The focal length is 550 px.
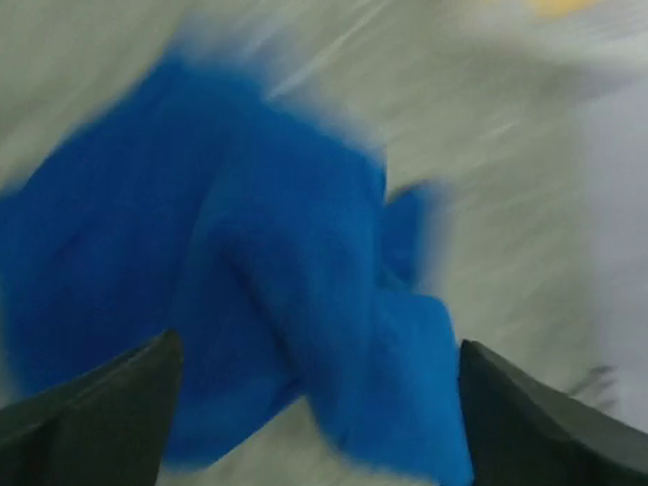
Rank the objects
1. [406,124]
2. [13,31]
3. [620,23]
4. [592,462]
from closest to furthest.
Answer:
[592,462]
[13,31]
[406,124]
[620,23]

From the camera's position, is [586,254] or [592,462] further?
[586,254]

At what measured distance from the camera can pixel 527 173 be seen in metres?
0.664

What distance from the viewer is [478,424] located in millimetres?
126

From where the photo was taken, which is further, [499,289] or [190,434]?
[499,289]

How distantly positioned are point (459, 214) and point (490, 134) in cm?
11.5

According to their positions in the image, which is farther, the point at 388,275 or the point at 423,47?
the point at 423,47

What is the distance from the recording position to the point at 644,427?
72.5 centimetres

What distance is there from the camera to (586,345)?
2.489 feet

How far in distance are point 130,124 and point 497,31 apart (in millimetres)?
473

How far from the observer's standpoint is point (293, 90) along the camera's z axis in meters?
0.414

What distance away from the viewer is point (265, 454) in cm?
36.8

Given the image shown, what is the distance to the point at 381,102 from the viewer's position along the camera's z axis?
0.482 m

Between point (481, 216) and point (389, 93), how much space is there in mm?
176

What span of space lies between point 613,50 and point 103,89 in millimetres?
620

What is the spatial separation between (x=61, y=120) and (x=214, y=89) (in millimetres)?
91

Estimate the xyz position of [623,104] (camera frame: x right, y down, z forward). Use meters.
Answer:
(0.379, -0.174, 0.696)

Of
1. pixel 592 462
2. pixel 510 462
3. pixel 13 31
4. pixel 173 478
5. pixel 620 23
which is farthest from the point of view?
pixel 620 23

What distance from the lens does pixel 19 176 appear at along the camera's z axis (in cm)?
28.1

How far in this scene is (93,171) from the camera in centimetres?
30.1

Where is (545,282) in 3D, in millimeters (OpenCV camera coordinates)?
(279, 50, 682)

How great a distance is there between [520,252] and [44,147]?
0.515 meters

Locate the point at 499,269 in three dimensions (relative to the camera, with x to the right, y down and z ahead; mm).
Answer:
(194, 30, 603)
